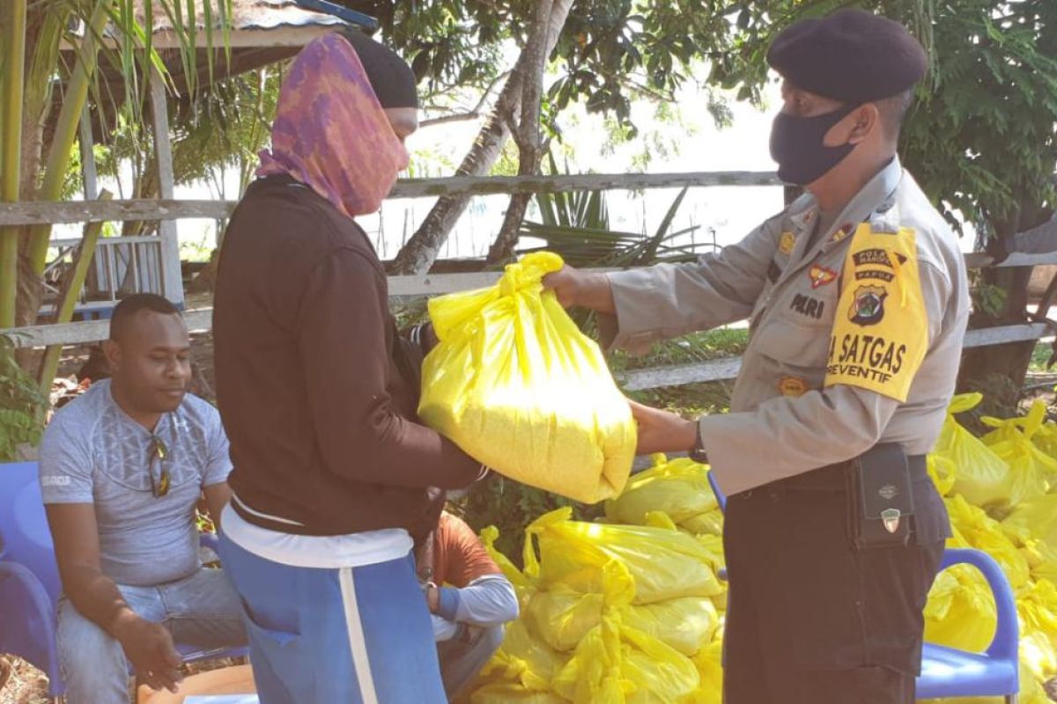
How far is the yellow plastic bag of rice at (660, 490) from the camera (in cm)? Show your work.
Endpoints: (604, 506), (717, 503)
Actual size ≈ 39.7 cm
Size in the image = √((717 − 604)² + (506 − 503)²) = 113 px
Focal length ≈ 1120 px
Depth = focal length × actual size ÷ size in the image = 1120 × 39.7 ÷ 113 = 393.5 cm
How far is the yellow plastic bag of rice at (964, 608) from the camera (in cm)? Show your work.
Endpoints: (962, 565), (962, 650)
Actual size ≈ 24.8 cm
Size in the image = 650 − 565 = 85 px
Depth = focal length × actual size ÷ size in the image = 1120 × 24.8 ÷ 85 = 326.8 cm
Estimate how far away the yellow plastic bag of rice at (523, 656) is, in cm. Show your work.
Endpoints: (521, 619), (483, 686)
Actual size ≈ 21.9 cm
Size in the image = √((521 − 483)² + (686 − 619)²) = 77 px
Depth = focal length × actual size ÷ size in the image = 1120 × 21.9 ÷ 77 = 318.5 cm
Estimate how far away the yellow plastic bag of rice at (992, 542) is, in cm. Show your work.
Endpoints: (944, 498), (1027, 587)
Actual size ≈ 41.8 cm
Size in the image = √((1027 − 944)² + (587 − 498)²) = 122 px
Depth = focal length × actual size ÷ size in the image = 1120 × 41.8 ÷ 122 = 383.7 cm
